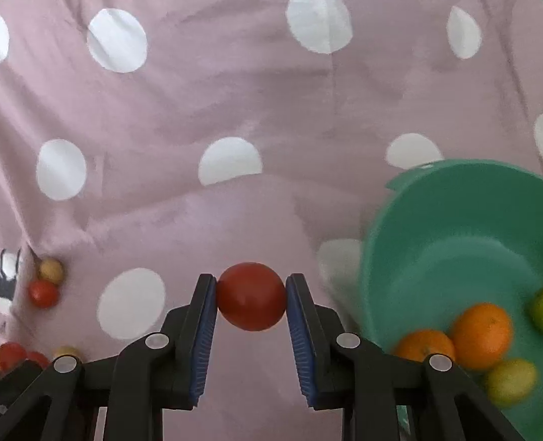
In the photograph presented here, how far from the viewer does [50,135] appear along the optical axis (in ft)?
0.915

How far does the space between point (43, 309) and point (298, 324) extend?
0.283 metres

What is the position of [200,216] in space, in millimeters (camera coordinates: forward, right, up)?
(277, -64, 3)

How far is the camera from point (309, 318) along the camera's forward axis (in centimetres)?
9.4

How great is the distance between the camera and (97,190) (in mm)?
304

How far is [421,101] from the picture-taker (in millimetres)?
313

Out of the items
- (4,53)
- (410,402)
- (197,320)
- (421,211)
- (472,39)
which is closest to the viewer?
(410,402)

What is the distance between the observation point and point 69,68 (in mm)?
247

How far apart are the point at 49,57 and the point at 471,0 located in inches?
20.10

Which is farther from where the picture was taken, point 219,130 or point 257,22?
point 219,130

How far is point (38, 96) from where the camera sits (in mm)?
259

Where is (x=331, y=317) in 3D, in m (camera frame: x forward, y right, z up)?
(0.096, 0.020, -0.032)

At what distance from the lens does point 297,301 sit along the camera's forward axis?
104 mm

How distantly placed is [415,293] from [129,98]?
1.038ft

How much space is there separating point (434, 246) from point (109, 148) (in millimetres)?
338

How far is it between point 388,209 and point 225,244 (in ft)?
0.472

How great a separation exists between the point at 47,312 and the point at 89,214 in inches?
4.47

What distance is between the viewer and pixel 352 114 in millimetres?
316

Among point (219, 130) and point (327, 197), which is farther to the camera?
point (219, 130)

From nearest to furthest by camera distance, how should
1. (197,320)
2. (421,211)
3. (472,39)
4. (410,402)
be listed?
(410,402) < (197,320) < (421,211) < (472,39)

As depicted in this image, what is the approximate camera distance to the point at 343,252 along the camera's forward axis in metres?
0.231

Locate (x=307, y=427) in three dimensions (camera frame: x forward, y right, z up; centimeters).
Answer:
(15.9, 2.3, -12.6)

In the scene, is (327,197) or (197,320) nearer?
(197,320)
